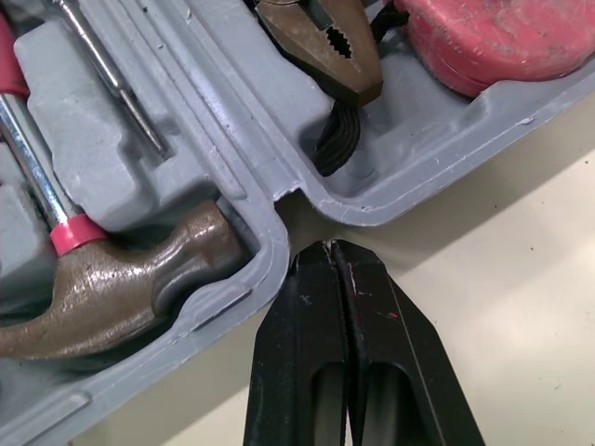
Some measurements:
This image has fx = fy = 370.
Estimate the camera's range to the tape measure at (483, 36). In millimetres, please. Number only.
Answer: 93
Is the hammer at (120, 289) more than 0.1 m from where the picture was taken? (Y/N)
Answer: N.
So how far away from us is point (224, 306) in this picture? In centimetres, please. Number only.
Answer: 8.2
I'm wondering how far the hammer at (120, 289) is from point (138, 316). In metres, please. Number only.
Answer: 0.008
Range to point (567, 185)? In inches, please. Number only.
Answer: 4.1
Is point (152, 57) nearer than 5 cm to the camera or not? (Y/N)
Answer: N.
